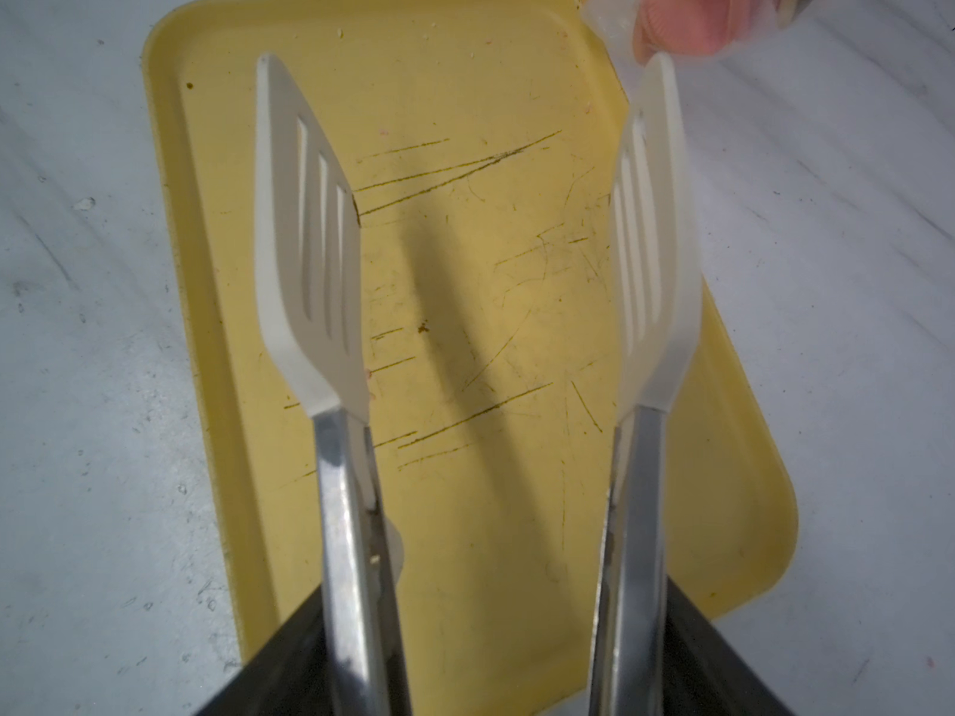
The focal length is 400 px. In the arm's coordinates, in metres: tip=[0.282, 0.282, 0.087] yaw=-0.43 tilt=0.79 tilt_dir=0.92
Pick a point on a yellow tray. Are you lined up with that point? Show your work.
Yellow tray: at (470, 98)
Spot straight below the gripper: (461, 549)
Error right in the picture ~ -0.003 m
Error up in the picture ~ 0.203 m
Picture right, in the arm's axes = (cos(yaw), sin(yaw)) = (cos(-0.43), sin(-0.43)) = (0.909, -0.417)
Picture up, in the arm's axes = (-sin(yaw), cos(yaw)) = (0.417, 0.909)
Move = error right * picture right + error up * picture up = -0.003 * (0.909, -0.417) + 0.203 * (0.417, 0.909) = (0.082, 0.186) m
Goal = tip + move = (0.282, 0.282) + (0.082, 0.186) = (0.364, 0.468) m
Distance to move = sqrt(0.082**2 + 0.186**2) = 0.203 m
Lined up (within 0.02 m)? 0.203 >= 0.02, so no
